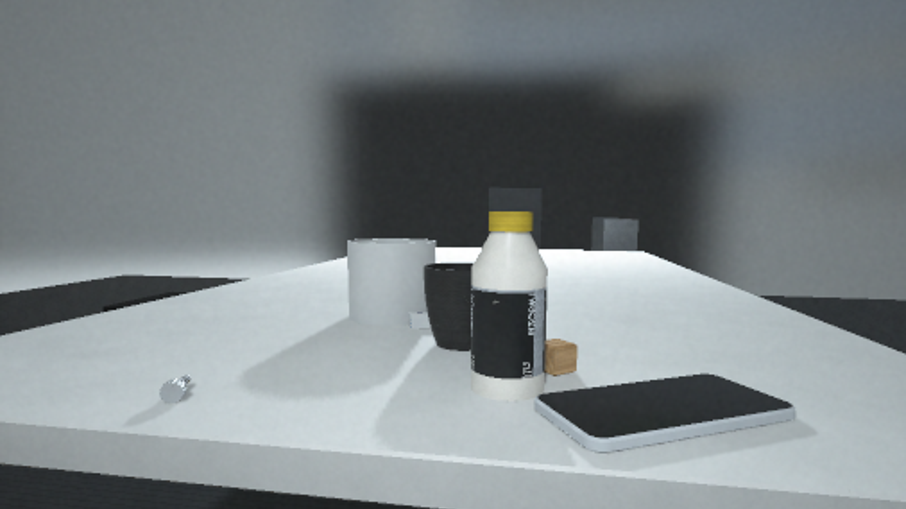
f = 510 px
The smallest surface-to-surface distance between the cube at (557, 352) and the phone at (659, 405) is 47 millimeters.
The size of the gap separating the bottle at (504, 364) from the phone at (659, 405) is 11 millimeters.
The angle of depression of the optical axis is 5°.
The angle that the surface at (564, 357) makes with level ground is 89°.
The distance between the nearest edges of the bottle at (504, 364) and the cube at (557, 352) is 19 millimeters.
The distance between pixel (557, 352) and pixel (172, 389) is 265 millimeters.
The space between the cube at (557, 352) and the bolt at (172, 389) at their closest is 249 millimeters.
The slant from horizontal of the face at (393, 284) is 89°.
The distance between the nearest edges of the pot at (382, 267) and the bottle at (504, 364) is 194 millimeters.
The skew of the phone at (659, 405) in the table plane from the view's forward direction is 71°.
